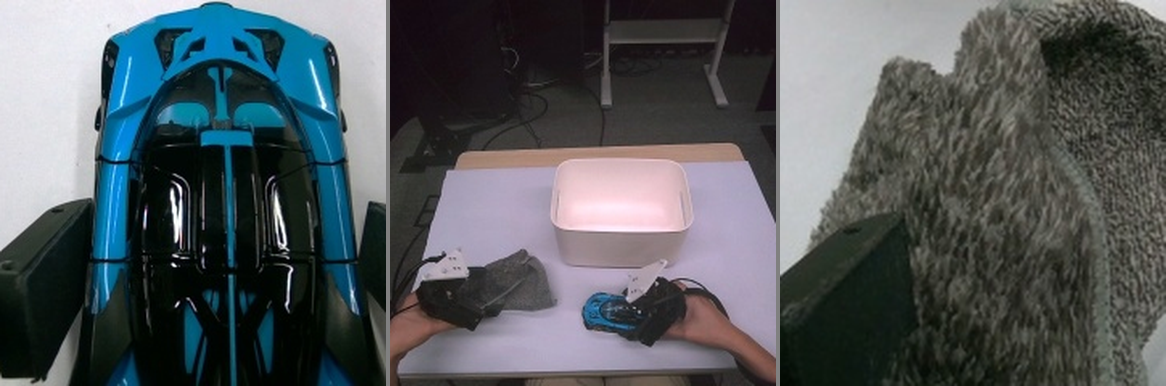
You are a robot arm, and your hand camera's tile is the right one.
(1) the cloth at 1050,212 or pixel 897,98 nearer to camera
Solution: The cloth at 1050,212.
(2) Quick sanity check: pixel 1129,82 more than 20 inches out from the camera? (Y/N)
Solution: N.
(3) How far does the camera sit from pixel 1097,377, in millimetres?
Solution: Approx. 116 millimetres.
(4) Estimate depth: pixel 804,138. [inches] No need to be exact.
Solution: Approx. 8 inches.
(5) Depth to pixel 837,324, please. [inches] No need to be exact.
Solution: Approx. 3 inches.
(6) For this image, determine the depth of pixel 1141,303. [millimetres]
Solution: Approx. 143 millimetres.
